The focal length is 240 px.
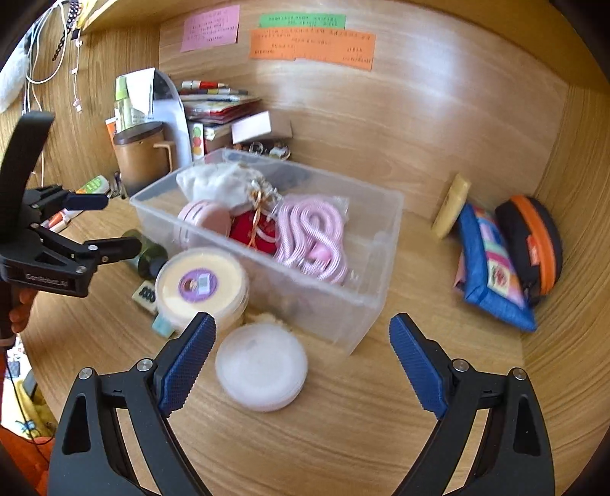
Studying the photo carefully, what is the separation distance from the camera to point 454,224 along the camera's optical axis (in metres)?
0.31

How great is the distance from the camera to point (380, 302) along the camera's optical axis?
0.13 metres

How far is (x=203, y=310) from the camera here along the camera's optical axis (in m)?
0.14

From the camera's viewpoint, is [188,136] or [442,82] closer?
[442,82]

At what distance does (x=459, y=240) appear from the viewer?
0.33m

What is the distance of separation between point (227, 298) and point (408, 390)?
0.16 metres

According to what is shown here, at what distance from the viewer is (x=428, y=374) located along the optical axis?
2.59 inches

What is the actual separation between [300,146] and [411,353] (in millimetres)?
367

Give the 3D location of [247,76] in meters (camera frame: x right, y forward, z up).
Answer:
(-0.093, 0.318, 0.310)

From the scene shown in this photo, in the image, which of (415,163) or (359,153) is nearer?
(415,163)

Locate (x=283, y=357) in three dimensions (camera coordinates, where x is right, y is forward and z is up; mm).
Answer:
(-12, 151, -71)

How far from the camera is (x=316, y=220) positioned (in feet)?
0.86

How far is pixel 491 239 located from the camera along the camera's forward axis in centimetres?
21.9

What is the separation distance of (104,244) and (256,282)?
0.399ft

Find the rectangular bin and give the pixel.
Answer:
(381,244)

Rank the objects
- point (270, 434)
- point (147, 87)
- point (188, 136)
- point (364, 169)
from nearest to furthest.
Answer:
point (270, 434)
point (147, 87)
point (188, 136)
point (364, 169)

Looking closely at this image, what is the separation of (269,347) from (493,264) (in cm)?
24.2

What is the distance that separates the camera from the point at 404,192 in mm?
348
